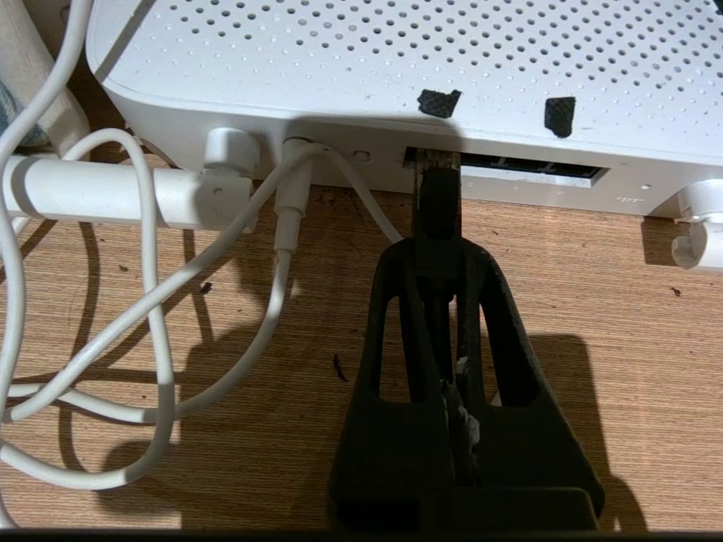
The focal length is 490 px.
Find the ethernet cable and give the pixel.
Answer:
(437, 196)

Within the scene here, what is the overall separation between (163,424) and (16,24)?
8.7cm

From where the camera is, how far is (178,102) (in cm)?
11.4

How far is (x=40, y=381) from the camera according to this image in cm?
12.5

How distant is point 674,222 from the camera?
14.8 cm

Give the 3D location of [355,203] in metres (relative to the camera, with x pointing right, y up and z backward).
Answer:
(-0.001, 0.020, -0.144)

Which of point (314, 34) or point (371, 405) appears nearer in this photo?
point (371, 405)

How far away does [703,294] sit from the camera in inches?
5.54

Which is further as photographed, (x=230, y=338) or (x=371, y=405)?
(x=230, y=338)

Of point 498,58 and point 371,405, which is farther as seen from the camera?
point 498,58

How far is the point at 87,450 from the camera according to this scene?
121 mm

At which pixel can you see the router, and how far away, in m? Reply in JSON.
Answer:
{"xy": [467, 83], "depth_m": 0.117}

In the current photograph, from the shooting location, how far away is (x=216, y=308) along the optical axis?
5.24 inches

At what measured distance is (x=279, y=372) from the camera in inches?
5.06

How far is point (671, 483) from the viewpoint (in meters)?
0.12

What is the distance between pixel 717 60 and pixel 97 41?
6.07 inches

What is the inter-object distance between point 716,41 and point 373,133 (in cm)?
9.6

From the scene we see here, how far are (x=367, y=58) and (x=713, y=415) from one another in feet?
0.44

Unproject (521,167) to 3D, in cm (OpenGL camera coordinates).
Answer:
(4.3, 2.8, -13.0)
